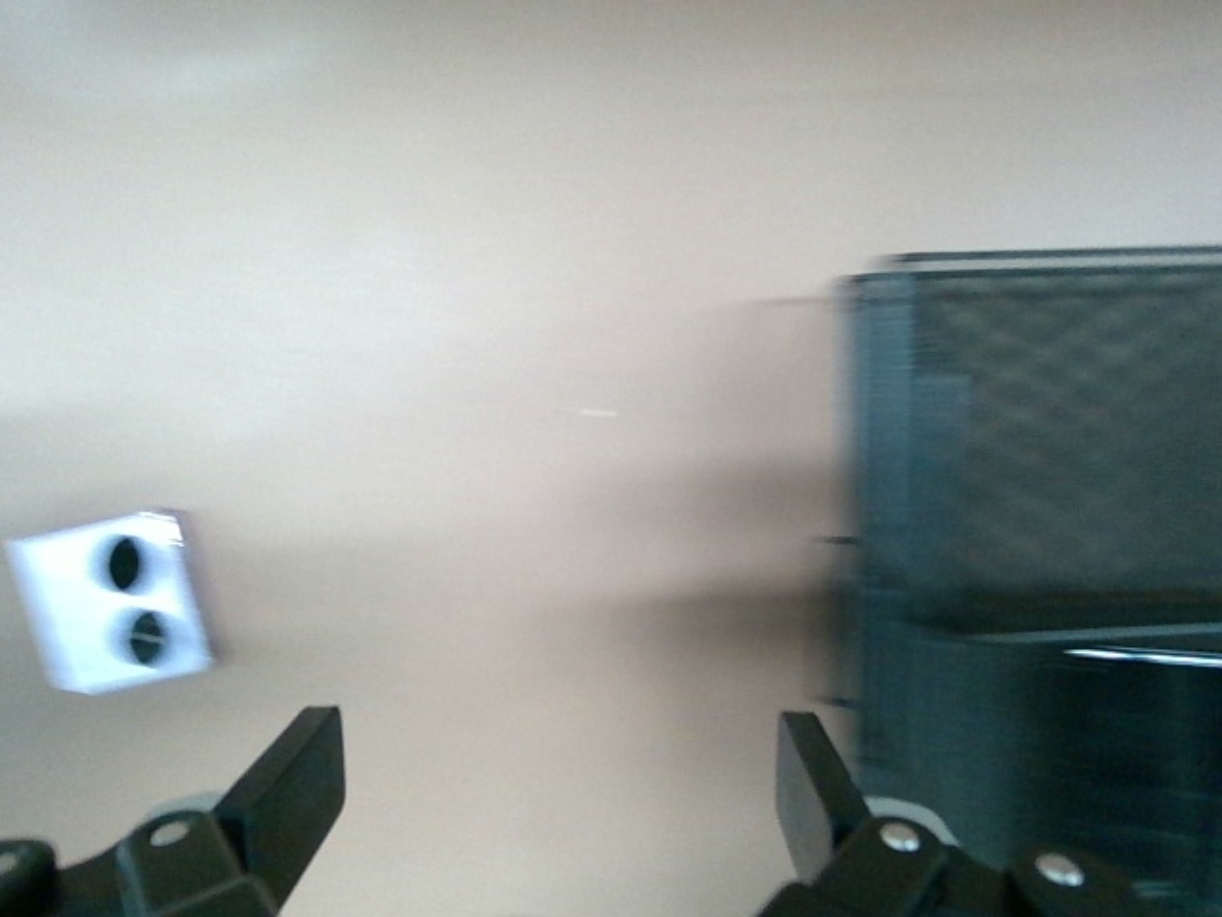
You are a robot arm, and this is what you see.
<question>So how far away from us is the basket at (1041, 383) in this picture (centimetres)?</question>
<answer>I'd say 38.2 cm.</answer>
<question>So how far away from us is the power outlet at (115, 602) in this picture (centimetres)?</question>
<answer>I'd say 39.5 cm.</answer>
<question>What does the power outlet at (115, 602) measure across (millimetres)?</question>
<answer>Just about 91 mm.</answer>
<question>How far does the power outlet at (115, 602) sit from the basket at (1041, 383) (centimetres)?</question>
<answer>That's roughly 50.5 cm.</answer>
